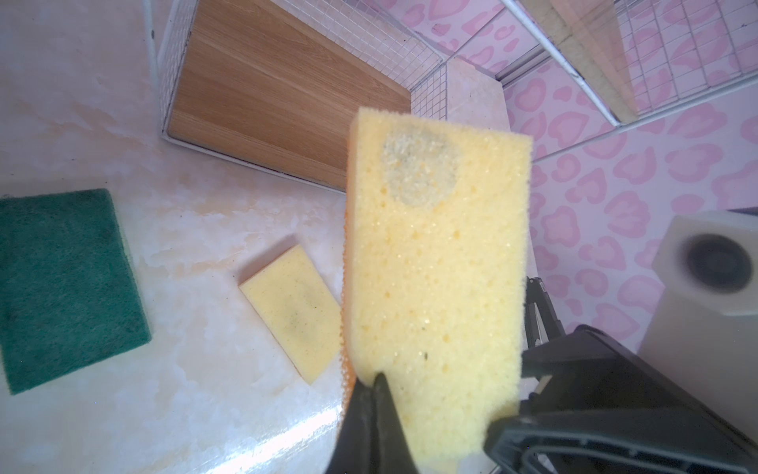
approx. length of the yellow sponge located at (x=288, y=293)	113mm.
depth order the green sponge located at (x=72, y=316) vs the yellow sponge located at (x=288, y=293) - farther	The yellow sponge.
